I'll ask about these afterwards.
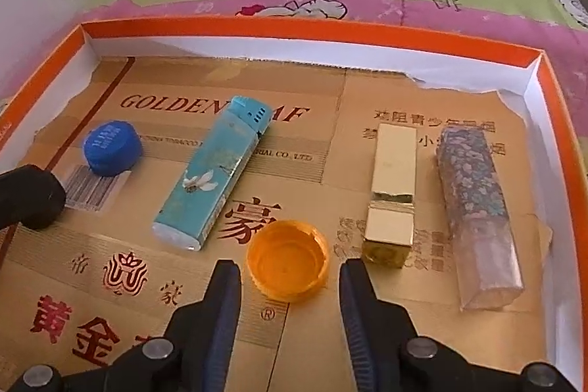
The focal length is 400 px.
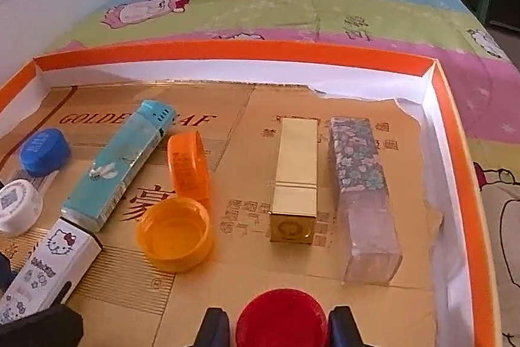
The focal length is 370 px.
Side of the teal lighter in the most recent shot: left.
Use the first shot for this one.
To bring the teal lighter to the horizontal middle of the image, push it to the right.
